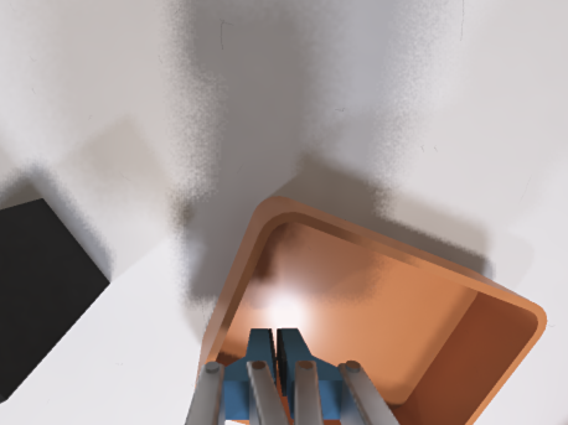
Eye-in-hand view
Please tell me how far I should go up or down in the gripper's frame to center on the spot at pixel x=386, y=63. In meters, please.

0.116 m up

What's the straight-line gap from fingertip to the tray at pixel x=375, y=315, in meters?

about 0.067 m

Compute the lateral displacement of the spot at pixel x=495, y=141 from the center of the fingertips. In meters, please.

0.103 m to the right

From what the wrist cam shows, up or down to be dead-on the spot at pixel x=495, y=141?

up

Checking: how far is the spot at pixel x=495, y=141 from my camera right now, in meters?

about 0.143 m

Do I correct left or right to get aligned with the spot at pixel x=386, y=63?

right

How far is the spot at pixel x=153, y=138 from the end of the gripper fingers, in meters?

about 0.104 m

